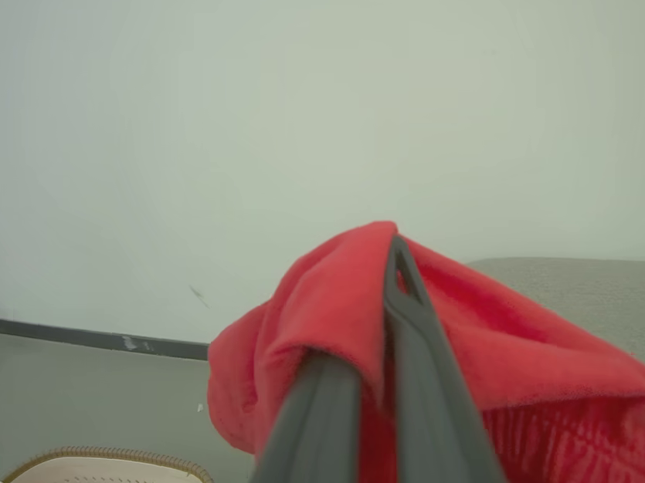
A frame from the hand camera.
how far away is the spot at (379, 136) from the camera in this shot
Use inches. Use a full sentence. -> Relative to the camera, the spot at (379, 136) sits at a depth of 20.6 inches.
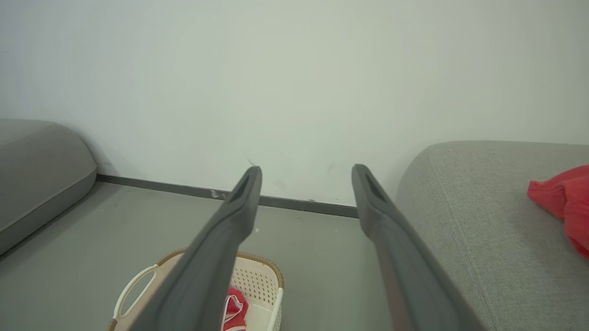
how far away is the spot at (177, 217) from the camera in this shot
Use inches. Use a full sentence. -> Relative to the camera, the spot at (177, 217) sits at a depth of 32.5 inches.
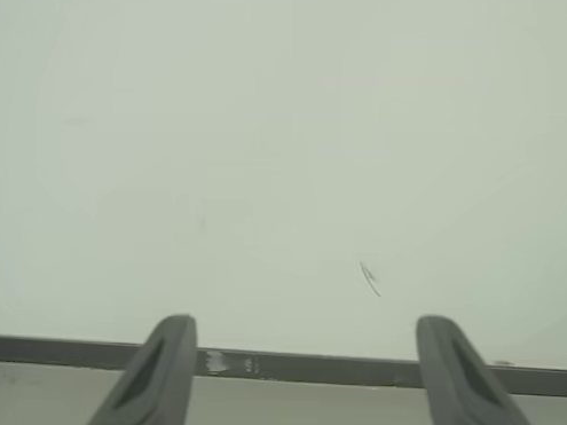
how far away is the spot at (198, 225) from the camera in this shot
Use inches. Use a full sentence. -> Relative to the camera, the spot at (198, 225) sits at a depth of 26.5 inches.
